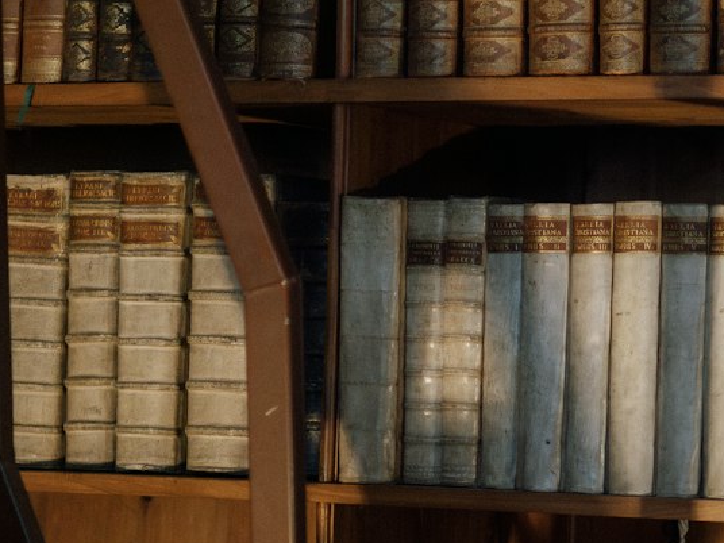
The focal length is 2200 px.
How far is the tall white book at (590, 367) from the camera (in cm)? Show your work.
Edge pixels: (594, 203), (583, 492)
Physical size ≈ 28.5 cm
Size in pixels = √((594 − 583)² + (492 − 203)²) = 289 px
Depth = focal length × physical size ÷ size in pixels = 2200 × 28.5 ÷ 289 = 217.0 cm
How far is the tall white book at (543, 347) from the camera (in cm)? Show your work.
Edge pixels: (549, 203), (538, 490)
Physical size ≈ 28.5 cm
Size in pixels = √((549 − 538)² + (490 − 203)²) = 287 px
Depth = focal length × physical size ÷ size in pixels = 2200 × 28.5 ÷ 287 = 218.5 cm
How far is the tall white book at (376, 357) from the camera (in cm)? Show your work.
Edge pixels: (374, 197), (367, 482)
Physical size ≈ 28.7 cm
Size in pixels = √((374 − 367)² + (482 − 197)²) = 285 px
Depth = focal length × physical size ÷ size in pixels = 2200 × 28.7 ÷ 285 = 221.5 cm
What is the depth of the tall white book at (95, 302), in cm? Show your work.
Edge pixels: (95, 172), (89, 468)
Physical size ≈ 31.5 cm
Size in pixels = √((95 − 89)² + (468 − 172)²) = 296 px
Depth = focal length × physical size ÷ size in pixels = 2200 × 31.5 ÷ 296 = 234.1 cm
